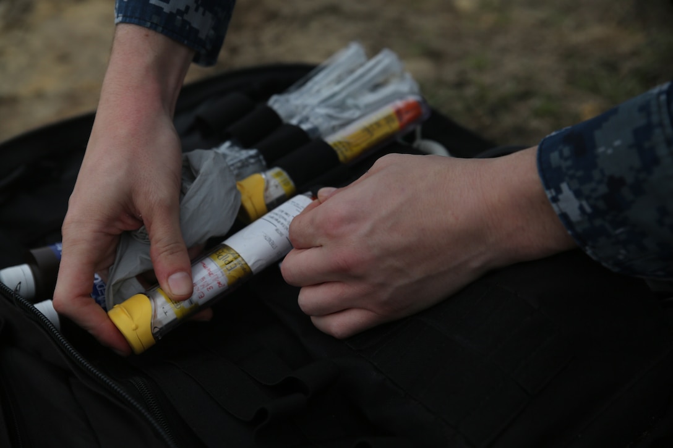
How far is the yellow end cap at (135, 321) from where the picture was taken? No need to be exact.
44 cm
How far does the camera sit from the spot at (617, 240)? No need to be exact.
39 cm
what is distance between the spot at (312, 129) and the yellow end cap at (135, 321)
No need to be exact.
23 cm
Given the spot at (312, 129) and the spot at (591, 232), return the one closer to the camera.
The spot at (591, 232)
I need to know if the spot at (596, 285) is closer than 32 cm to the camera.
No
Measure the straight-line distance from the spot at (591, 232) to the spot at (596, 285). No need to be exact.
4 cm
